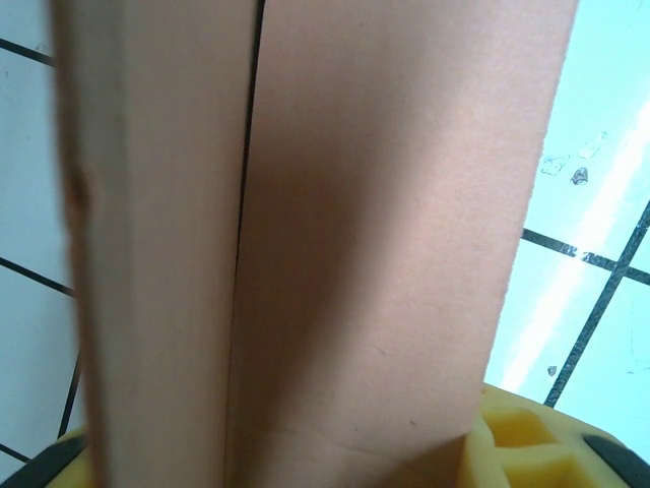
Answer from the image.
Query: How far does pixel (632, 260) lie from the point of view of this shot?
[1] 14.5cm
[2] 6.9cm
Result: [1]
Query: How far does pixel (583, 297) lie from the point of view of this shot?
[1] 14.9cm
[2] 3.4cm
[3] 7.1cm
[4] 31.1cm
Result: [1]
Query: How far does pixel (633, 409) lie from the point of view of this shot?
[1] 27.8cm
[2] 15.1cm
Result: [2]
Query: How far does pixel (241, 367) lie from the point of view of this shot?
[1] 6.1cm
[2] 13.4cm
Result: [1]
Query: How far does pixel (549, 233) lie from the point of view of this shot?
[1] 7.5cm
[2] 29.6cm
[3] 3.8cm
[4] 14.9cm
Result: [4]
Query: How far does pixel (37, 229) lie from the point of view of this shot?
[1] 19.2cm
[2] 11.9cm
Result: [1]
